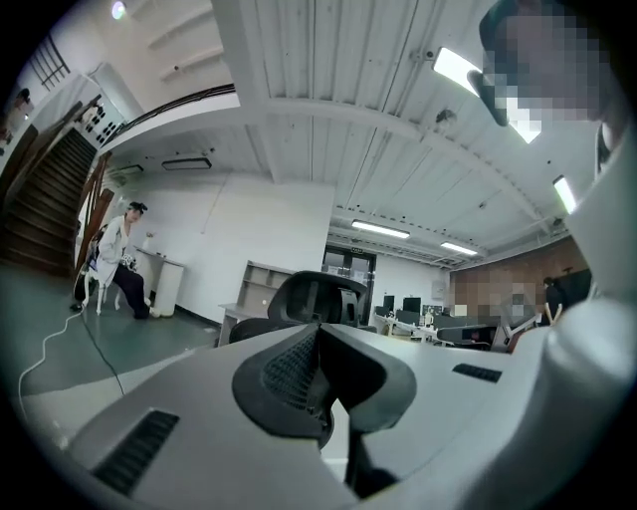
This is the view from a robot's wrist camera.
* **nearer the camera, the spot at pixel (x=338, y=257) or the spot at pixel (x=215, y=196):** The spot at pixel (x=215, y=196).
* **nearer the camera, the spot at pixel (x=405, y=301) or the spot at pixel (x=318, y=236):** The spot at pixel (x=318, y=236).
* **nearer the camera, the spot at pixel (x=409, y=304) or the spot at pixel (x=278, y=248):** The spot at pixel (x=278, y=248).
